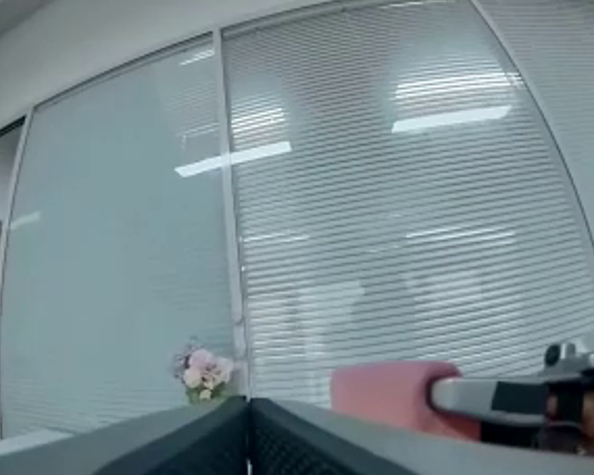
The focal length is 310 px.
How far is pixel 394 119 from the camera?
0.982 metres

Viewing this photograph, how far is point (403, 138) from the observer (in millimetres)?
961

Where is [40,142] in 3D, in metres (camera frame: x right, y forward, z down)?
(-1.217, 1.183, -0.476)

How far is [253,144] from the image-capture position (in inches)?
40.19

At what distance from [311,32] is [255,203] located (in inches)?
29.64

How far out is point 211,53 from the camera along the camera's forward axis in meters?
1.164

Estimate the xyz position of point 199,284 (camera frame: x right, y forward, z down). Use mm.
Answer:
(-295, 913, 143)

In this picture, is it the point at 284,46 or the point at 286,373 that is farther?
the point at 284,46

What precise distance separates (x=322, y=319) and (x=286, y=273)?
16.3 centimetres

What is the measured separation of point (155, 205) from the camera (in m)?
1.005

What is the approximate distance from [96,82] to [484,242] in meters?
1.697

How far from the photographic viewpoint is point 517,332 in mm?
771

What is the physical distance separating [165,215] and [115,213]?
217 mm

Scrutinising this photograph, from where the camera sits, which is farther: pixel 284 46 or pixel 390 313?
pixel 284 46

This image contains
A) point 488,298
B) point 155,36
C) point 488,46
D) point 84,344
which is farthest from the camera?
point 155,36

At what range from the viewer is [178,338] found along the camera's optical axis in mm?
875

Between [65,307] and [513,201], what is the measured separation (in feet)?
5.025

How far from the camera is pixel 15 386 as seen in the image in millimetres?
880

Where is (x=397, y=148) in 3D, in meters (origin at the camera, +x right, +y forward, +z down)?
(0.312, 0.954, -0.273)

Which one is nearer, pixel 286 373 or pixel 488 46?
pixel 286 373

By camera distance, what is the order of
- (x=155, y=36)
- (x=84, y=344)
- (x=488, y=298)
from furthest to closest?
(x=155, y=36) → (x=84, y=344) → (x=488, y=298)

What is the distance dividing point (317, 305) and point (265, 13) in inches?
45.73

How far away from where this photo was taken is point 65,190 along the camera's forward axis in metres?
1.080
